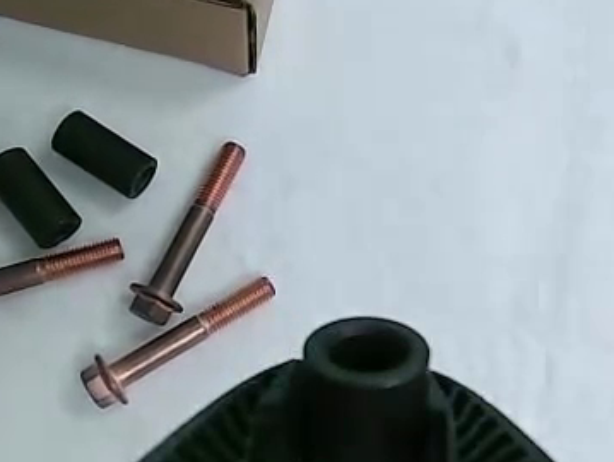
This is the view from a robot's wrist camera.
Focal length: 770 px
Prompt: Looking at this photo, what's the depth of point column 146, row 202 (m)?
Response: Point column 146, row 202 sits about 0.304 m away.

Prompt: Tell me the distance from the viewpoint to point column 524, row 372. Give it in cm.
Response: I'd estimate 29.4 cm.

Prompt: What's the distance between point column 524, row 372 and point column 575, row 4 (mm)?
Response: Close to 160 mm.

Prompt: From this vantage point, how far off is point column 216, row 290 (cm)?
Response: I'd say 29.7 cm.

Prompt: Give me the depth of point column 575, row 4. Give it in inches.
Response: Around 13.0 in.

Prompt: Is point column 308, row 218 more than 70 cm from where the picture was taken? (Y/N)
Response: N

